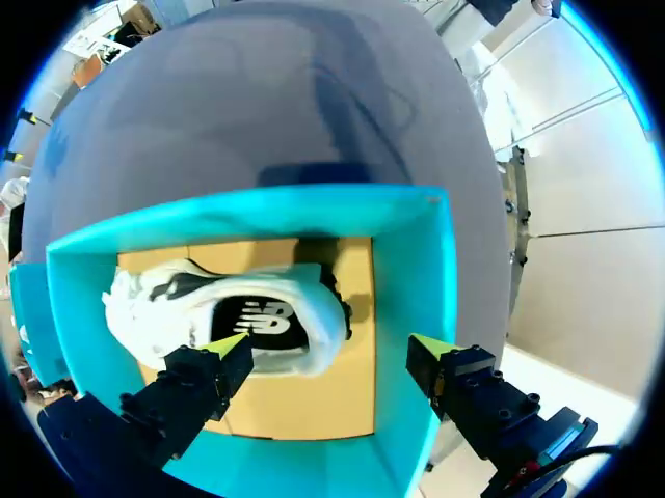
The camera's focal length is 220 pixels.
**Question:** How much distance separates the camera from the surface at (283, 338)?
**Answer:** about 18.0 centimeters

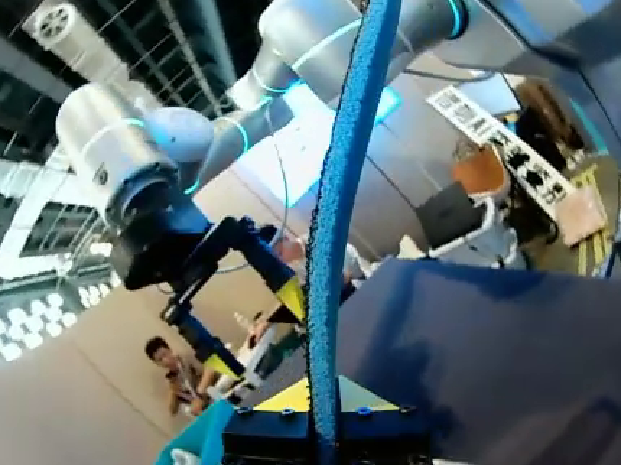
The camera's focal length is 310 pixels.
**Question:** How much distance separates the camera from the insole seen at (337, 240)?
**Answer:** about 7.1 centimeters

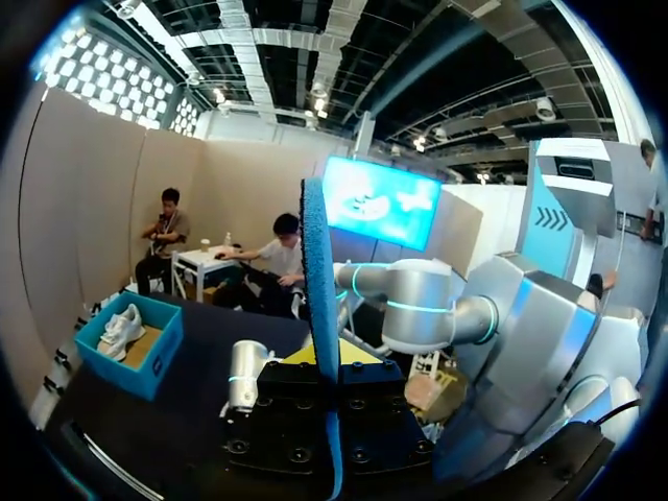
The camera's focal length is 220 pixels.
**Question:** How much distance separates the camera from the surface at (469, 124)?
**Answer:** about 393.3 centimeters

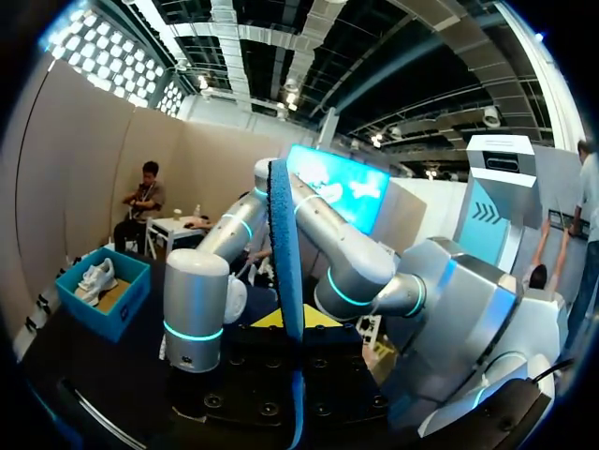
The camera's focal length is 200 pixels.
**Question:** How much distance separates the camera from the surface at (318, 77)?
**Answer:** about 423.7 centimeters

